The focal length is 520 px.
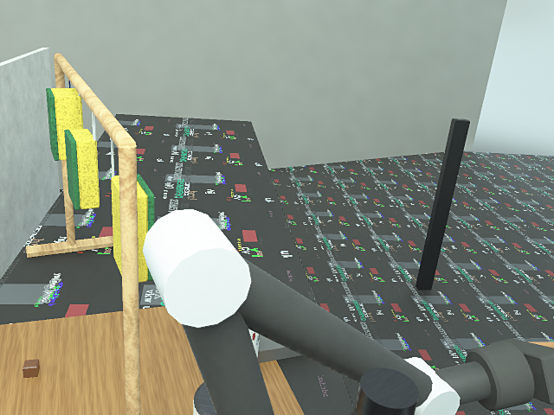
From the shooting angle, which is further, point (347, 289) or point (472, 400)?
point (347, 289)

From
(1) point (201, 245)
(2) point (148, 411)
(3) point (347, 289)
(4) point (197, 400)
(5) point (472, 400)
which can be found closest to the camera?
(1) point (201, 245)

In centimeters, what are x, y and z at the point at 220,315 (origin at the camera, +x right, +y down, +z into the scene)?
(-3.4, 6.5, 31.3)

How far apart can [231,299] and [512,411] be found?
1927mm

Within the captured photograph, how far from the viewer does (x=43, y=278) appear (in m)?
0.91

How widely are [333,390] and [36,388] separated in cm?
39.0

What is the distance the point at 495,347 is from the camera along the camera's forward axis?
0.58 metres

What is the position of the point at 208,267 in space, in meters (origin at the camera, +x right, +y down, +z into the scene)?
(-0.039, 0.034, 0.296)

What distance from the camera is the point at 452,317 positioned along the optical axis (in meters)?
2.43

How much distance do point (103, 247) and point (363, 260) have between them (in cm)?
204.9

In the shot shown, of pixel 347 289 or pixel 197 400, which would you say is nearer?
pixel 197 400

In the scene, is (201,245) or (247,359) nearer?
(201,245)

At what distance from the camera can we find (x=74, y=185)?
60.6cm

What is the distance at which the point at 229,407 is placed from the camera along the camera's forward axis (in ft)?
1.19

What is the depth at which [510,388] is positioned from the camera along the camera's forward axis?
553 mm

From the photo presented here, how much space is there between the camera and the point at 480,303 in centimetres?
257.3

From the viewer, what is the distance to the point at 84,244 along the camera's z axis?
1.01 m

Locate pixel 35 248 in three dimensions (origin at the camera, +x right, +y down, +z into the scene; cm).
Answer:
(-45.6, 7.8, 98.0)

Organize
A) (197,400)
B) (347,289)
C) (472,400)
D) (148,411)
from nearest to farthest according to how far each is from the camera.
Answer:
1. (197,400)
2. (472,400)
3. (148,411)
4. (347,289)

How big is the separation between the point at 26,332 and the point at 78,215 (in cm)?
43.5

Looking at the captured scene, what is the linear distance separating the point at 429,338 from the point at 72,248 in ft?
5.64

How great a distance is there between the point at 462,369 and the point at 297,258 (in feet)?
1.70

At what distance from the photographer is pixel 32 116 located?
180.2 cm
